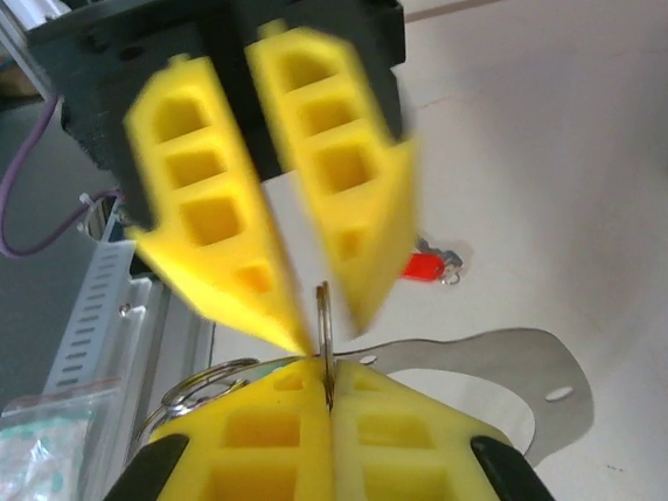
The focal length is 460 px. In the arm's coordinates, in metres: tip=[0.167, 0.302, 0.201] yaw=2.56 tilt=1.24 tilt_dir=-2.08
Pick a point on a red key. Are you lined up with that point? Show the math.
Red key: pixel (425, 268)
Where the gripper would land if lowered straight down: (330, 384)
Gap right in the picture ≈ 0.036 m
Gap up in the picture ≈ 0.166 m
Picture right, in the arm's axes = (cos(yaw), sin(yaw)) = (cos(2.56), sin(2.56)) = (-0.836, 0.549)
Picture up, in the arm's axes = (-sin(yaw), cos(yaw)) = (-0.549, -0.836)
Move = gap right × picture right + gap up × picture up = 0.036 × (-0.836, 0.549) + 0.166 × (-0.549, -0.836) = (-0.121, -0.119) m
Target = tip + move = (0.167, 0.302) + (-0.121, -0.119) = (0.046, 0.183) m
Distance to move = √((-0.121)² + (-0.119)²) = 0.170 m
Lined up (within 0.02 m)? 0.170 ≥ 0.02, so no
